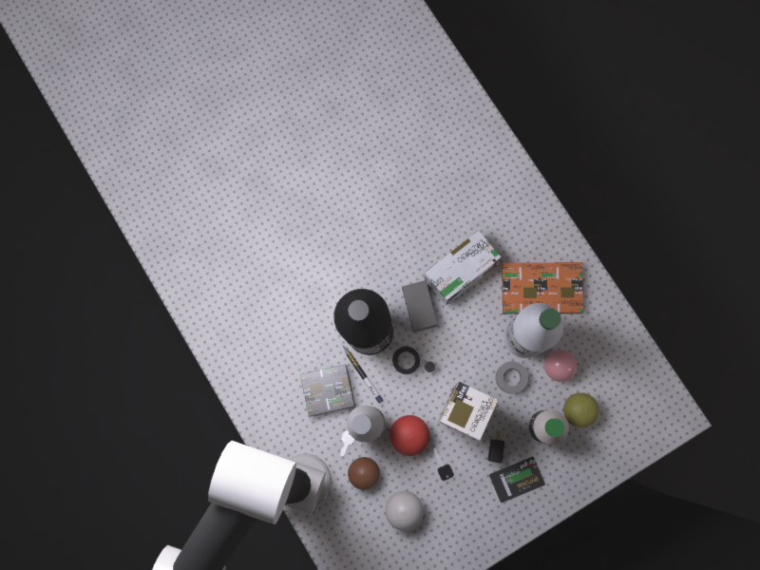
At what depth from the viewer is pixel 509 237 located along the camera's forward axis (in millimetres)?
1597

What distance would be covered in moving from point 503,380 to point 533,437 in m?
0.112

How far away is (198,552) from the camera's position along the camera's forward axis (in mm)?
1026

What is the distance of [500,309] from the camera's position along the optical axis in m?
1.578

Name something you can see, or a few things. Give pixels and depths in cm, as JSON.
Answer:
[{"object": "key", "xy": [444, 468], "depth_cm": 153.6}, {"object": "ball", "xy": [404, 510], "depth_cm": 146.6}]

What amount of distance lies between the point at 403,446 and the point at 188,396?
1.051 metres

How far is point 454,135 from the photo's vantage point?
5.350 feet

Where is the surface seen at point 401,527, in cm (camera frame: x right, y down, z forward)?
(3.6, 41.3, 147.5)

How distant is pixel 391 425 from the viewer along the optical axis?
1.554 metres

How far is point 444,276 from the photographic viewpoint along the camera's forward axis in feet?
4.988

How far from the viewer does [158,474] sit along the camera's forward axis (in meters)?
2.347

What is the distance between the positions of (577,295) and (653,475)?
37.70 inches

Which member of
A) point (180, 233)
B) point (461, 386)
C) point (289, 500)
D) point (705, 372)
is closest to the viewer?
point (289, 500)

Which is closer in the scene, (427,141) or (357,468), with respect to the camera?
(357,468)

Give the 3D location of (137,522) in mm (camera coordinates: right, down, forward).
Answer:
(-652, 637, 2330)

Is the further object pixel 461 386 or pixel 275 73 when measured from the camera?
pixel 275 73

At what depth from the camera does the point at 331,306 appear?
159.1 cm

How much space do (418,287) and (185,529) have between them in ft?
3.839
